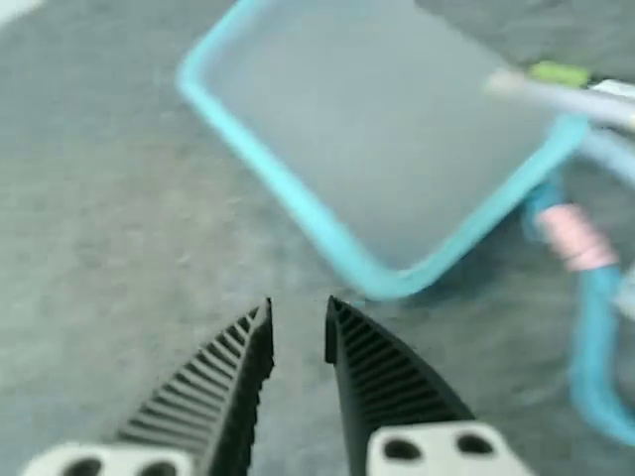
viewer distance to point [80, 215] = 284 millimeters
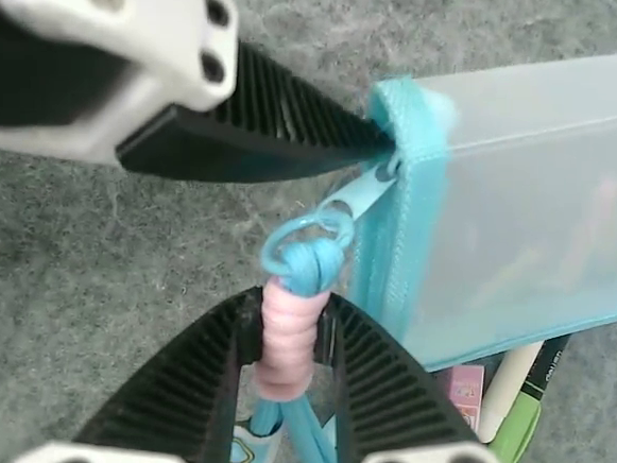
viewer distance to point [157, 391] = 92 millimeters
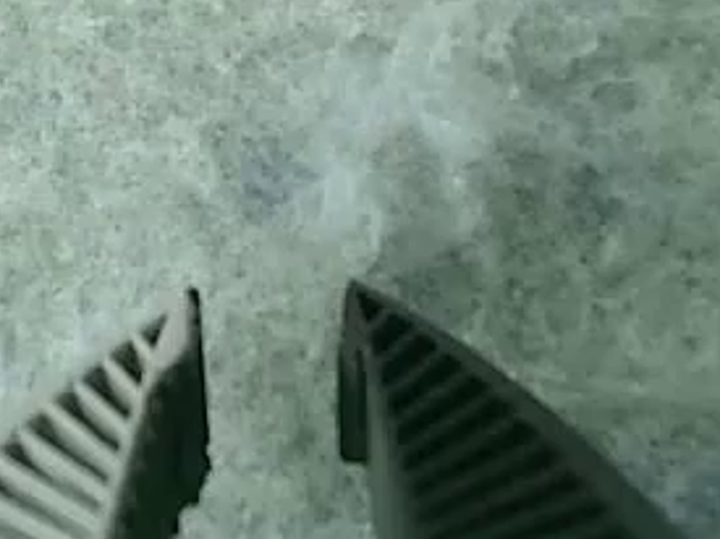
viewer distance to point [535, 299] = 144 millimeters
